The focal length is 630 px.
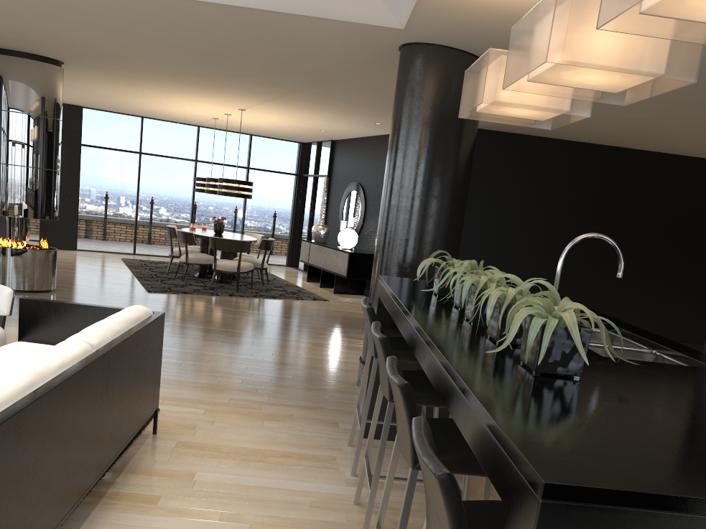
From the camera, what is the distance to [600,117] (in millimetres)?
6988

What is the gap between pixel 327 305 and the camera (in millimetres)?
9481

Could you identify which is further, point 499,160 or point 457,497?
point 499,160

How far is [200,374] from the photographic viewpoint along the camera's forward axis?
16.7 ft

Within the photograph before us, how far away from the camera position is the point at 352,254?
10.4 metres

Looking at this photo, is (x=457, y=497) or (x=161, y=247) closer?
(x=457, y=497)

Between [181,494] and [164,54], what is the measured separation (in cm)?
484

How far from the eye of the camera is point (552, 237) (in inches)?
355

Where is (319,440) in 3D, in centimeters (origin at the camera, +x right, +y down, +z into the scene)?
(-21, 112, 394)

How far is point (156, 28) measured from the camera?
547cm

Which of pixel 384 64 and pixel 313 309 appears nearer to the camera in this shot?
pixel 384 64

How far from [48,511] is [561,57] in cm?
239

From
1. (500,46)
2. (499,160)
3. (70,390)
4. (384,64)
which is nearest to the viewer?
(70,390)

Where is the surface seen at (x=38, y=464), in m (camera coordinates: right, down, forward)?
(-1.04, 0.66, 2.04)

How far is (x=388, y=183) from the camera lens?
5090 mm

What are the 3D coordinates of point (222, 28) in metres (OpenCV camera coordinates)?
(-1.04, -1.86, 5.21)

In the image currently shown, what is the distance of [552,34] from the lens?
7.42ft

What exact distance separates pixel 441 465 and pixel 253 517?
1841 mm

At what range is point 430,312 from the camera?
108 inches

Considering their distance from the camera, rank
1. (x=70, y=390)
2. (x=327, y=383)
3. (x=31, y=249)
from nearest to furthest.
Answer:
(x=70, y=390) < (x=327, y=383) < (x=31, y=249)

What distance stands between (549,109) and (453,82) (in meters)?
1.92

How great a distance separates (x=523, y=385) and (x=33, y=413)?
1512 mm

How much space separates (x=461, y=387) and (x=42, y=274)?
24.0ft
